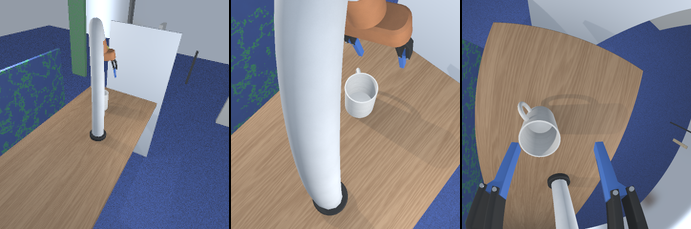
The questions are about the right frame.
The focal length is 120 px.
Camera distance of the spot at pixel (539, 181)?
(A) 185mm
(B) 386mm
(B)

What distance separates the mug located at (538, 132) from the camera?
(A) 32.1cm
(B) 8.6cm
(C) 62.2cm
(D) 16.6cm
(A)

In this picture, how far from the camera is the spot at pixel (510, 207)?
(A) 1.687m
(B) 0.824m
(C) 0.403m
(C)

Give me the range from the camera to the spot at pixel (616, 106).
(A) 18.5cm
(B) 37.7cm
(B)

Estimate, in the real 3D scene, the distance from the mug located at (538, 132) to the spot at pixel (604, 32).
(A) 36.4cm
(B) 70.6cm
(B)

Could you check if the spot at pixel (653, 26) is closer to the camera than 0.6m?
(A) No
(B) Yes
(A)

